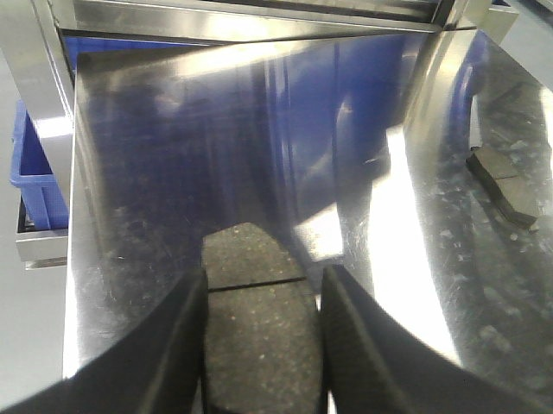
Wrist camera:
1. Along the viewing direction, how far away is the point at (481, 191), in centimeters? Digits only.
44.2
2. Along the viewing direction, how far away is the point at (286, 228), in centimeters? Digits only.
38.3
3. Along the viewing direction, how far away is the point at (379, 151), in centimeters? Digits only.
46.9
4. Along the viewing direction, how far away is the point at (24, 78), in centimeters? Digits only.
52.7
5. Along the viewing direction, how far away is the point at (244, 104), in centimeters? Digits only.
50.1
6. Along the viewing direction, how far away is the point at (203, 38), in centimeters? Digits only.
58.0
